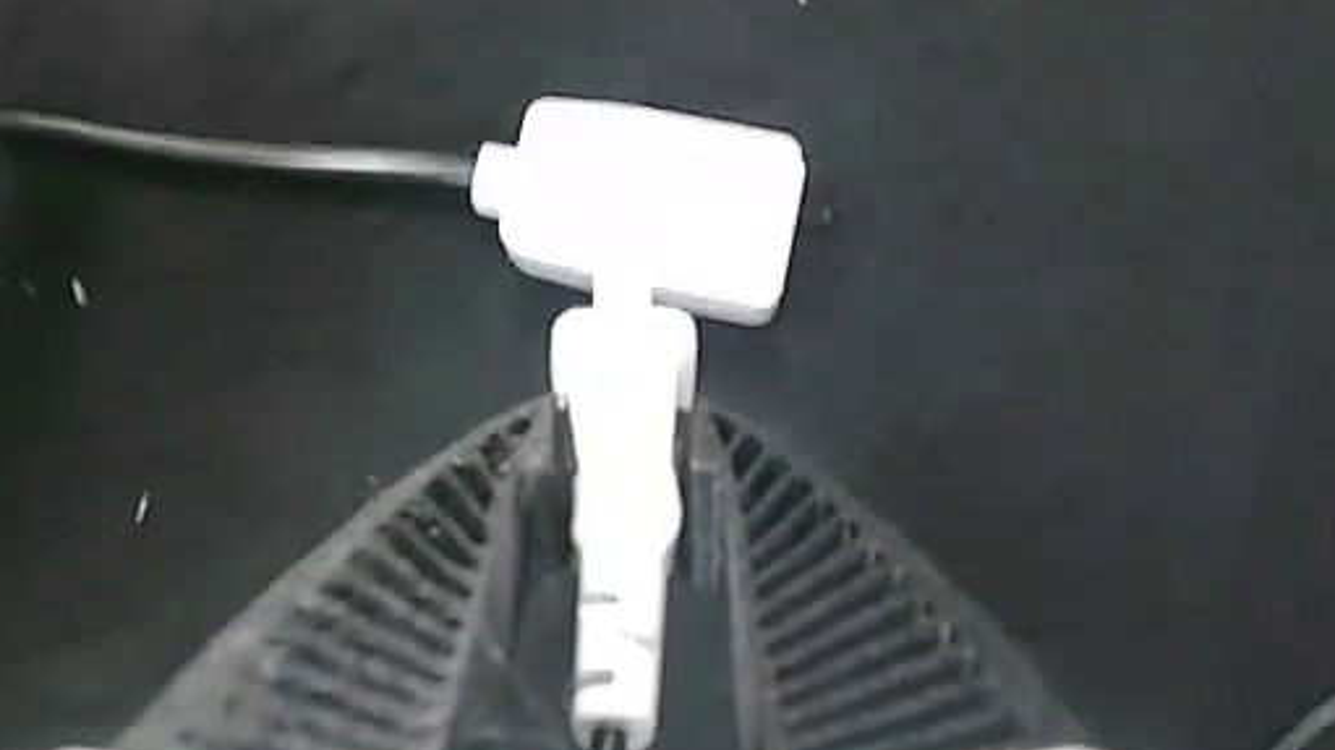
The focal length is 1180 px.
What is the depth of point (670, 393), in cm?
12.9
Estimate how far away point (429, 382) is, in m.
0.205
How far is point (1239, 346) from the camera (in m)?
0.221
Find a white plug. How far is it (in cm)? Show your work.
Pixel: (599, 186)
Endpoints: (474, 170), (794, 234)
Apparent size = √((794 − 474)² + (234 − 170)²) = 326 px
Physical size ≈ 5.7 cm
Depth = focal length × physical size / apparent size = 1180 × 5.7 / 326 = 20.6 cm
